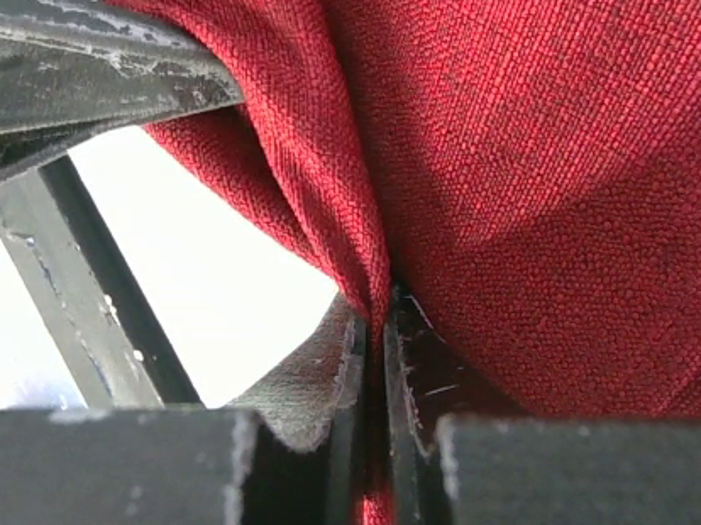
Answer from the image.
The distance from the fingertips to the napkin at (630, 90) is 7.5 cm.
